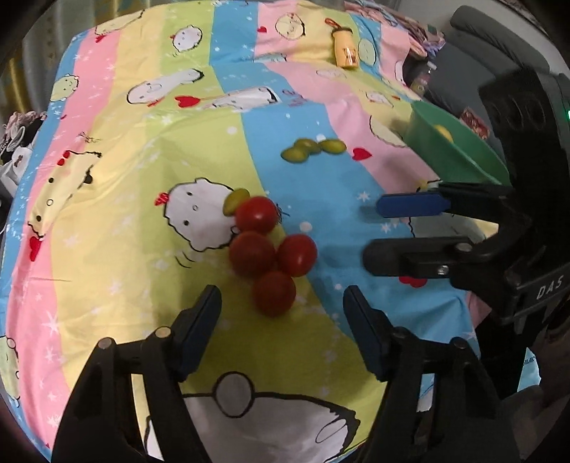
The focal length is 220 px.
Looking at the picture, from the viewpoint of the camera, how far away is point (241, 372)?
0.339 feet

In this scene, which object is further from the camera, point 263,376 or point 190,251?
point 190,251

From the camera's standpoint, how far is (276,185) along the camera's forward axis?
0.212 metres

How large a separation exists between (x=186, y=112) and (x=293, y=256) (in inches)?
9.88

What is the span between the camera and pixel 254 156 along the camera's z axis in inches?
8.74

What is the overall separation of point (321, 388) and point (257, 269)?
87 millimetres

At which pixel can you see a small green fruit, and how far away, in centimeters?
(236, 200), 17.8 centimeters

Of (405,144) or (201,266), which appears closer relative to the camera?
(201,266)

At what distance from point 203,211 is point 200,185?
3.2cm

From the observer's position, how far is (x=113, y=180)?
0.598 feet

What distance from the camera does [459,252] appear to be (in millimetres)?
70

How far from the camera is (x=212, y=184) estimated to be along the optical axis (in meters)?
0.190

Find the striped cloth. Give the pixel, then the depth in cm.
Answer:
[107,249], 14.4 cm

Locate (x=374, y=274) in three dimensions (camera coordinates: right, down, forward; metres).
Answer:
(0.043, 0.020, 0.099)

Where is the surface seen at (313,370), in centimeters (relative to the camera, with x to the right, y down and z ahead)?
(1.6, 8.0, 10.9)

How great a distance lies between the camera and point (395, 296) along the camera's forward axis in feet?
0.510

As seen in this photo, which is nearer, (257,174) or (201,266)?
(201,266)

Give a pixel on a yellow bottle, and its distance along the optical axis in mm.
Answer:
(345,52), 447 mm

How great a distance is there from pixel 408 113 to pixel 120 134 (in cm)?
55.5

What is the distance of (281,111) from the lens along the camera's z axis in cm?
24.3
